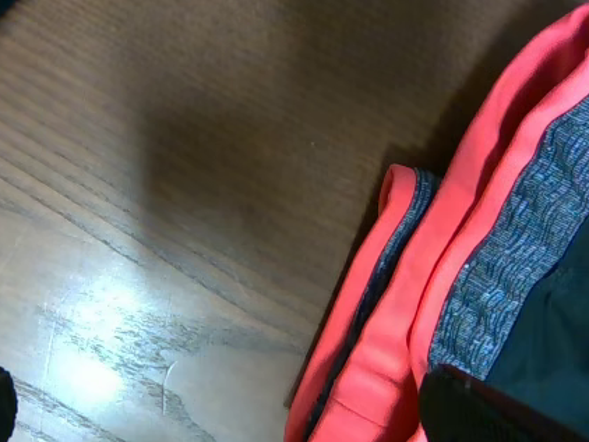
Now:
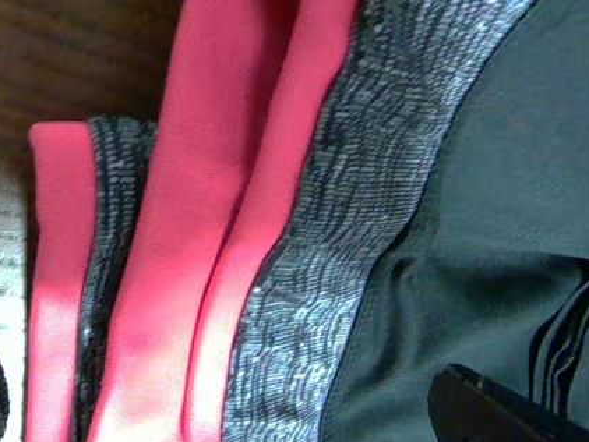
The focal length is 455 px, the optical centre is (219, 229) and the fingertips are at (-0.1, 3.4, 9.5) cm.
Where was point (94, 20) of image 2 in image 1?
[429, 123]
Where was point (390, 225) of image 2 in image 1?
[546, 256]
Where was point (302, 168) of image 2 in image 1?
[504, 201]
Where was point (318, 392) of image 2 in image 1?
[485, 362]
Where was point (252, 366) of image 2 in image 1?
[453, 316]
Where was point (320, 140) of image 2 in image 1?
[514, 191]
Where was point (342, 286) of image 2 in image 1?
[512, 289]
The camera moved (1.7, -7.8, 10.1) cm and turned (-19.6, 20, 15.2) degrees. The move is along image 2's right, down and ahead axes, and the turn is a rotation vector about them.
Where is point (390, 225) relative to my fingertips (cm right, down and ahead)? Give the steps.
In image 1: (546, 256)
Lens distortion: small
Corrected for the turn = (546, 256) rotated by (19.6, -20, -15.2) degrees = (337, 45)
Shift in y = 45 - 225 = -180 px
Pixels from centre = 45 - 229 = -184 px
Depth = (focal length * move down - pixels from centre * move ahead) / shift = (455 * (-7.8) - (-184) * 10.1) / (-180) = (-3549 - (-1858.4)) / (-180) = -1690.6 / (-180) = 9.4 cm
Right of the camera = (x - centre x) * depth / focal length = (390 - 219) * 9.4 / 455 = 3.5 cm
Down from the camera = (y - centre y) * depth / focal length = (225 - 229) * 9.4 / 455 = -0.1 cm
From the fingertips = (right, down, depth) - fingertips = (3.5, -0.1, 9.4) - (-0.1, 3.4, 9.5) = (3.6, -3.5, -0.1) cm
Would closing now pinch that exact spot? no
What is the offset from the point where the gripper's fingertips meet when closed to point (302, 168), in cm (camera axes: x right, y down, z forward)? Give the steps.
In image 1: (504, 201)
Lens distortion: small
Corrected for the turn = (504, 201) rotated by (19.6, -20, -15.2) degrees = (298, -3)
Shift in y = -3 - 168 = -171 px
Pixels from centre = -3 - 229 = -232 px
Depth = (focal length * move down - pixels from centre * move ahead) / shift = (455 * (-7.8) - (-232) * 10.1) / (-171) = (-3549 - (-2343.2)) / (-171) = -1205.8 / (-171) = 7.1 cm
Right of the camera = (x - centre x) * depth / focal length = (302 - 219) * 7.1 / 455 = 1.3 cm
Down from the camera = (y - centre y) * depth / focal length = (168 - 229) * 7.1 / 455 = -1.0 cm
From the fingertips = (right, down, depth) - fingertips = (1.3, -1.0, 7.1) - (-0.1, 3.4, 9.5) = (1.4, -4.4, -2.4) cm
Would closing now pinch that exact spot? no
